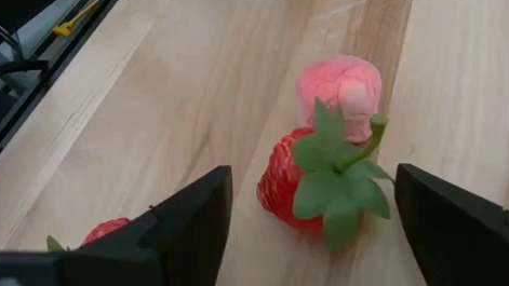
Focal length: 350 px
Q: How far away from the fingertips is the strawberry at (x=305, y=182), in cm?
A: Roughly 1.6 cm.
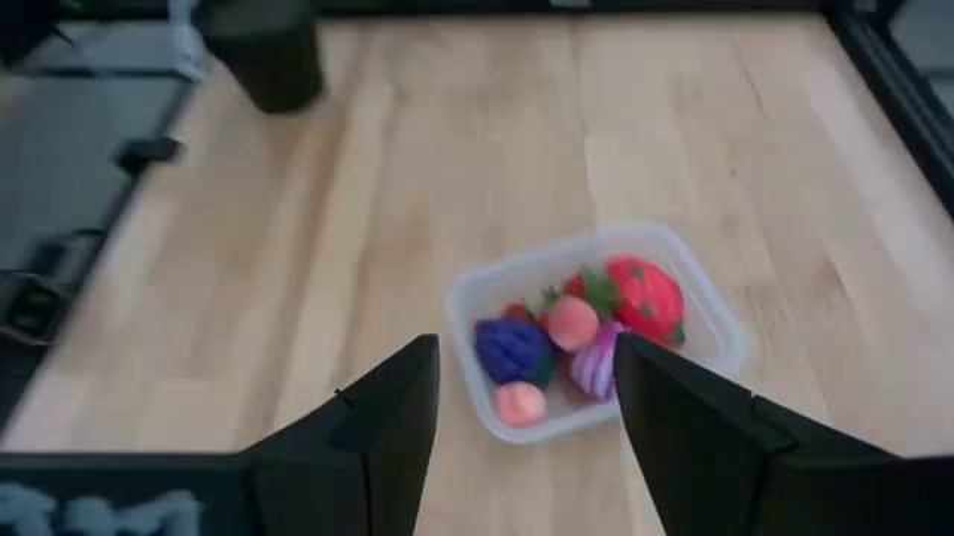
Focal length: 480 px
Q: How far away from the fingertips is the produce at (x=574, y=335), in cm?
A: Roughly 19.2 cm.
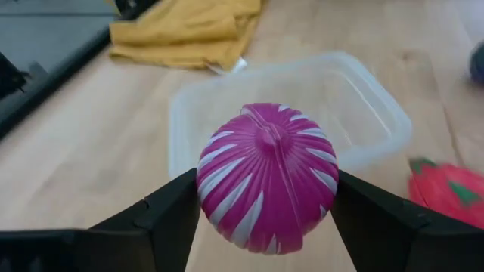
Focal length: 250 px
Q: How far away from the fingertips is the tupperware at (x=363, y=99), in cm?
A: Roughly 20.3 cm.
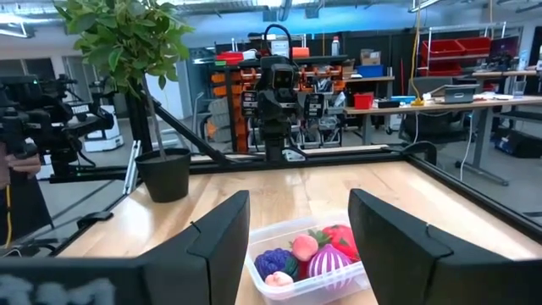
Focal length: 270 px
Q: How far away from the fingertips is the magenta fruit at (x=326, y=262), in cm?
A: Roughly 22.2 cm.
